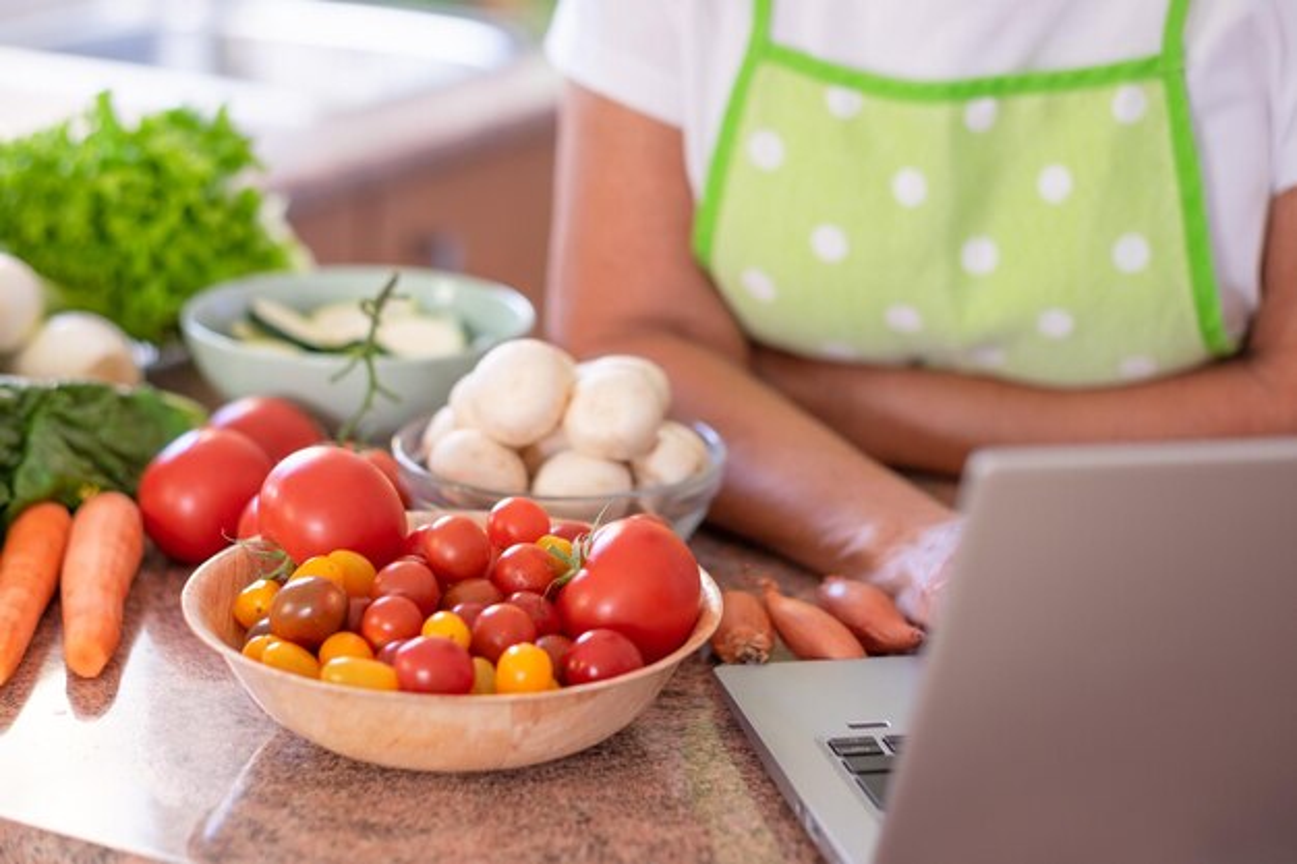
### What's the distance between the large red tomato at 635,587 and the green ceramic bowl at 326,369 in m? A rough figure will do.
Approx. 0.4 m.

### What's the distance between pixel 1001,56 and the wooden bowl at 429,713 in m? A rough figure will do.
Approx. 0.6 m.

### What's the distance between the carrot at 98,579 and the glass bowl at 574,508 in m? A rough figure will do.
Approx. 0.2 m.

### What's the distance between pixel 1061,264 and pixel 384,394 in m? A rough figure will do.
Approx. 0.4 m.

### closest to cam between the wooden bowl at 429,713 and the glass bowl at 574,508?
The wooden bowl.

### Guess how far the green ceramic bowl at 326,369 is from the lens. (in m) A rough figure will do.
Approx. 1.5 m.

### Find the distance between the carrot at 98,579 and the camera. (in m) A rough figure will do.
Approx. 1.3 m.

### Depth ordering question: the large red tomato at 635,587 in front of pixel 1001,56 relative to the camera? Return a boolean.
True

